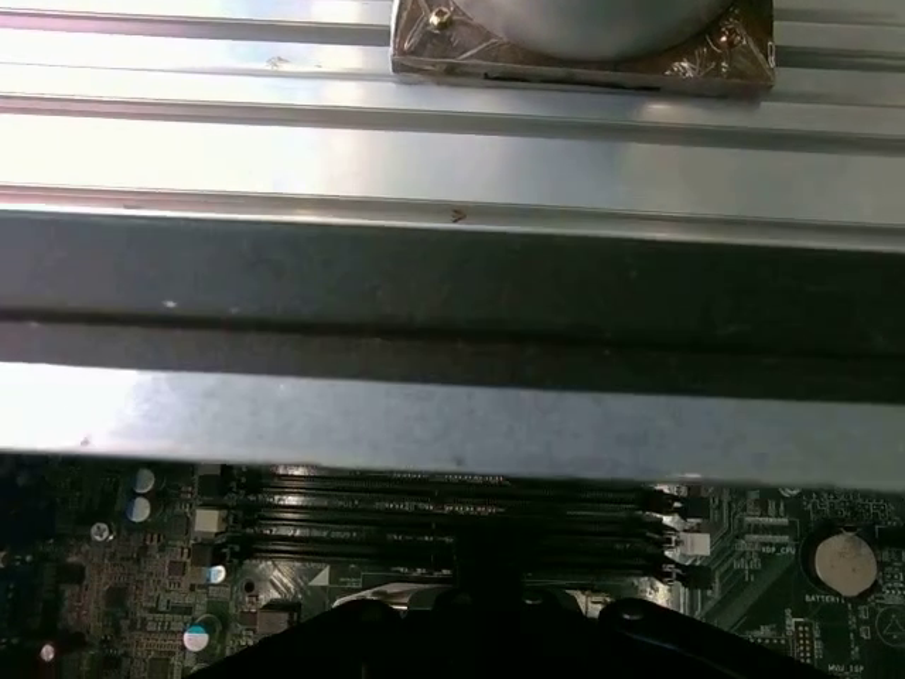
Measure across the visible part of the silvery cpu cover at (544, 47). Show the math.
Real size ≈ 15.8 cm
Edges: (392, 47), (774, 47)
Apparent size = 774 - 392 = 382 px
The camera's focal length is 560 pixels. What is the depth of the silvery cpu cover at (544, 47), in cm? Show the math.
Distance = focal length · real size / apparent size = 560 · 15.8 / 382 = 23.2 cm
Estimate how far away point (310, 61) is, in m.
0.24
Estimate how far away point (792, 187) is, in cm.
23.1
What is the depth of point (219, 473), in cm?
17.2
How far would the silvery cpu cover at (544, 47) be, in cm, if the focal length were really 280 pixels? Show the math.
Distance = focal length · real size / apparent size = 280 · 15.8 / 382 = 11.6 cm
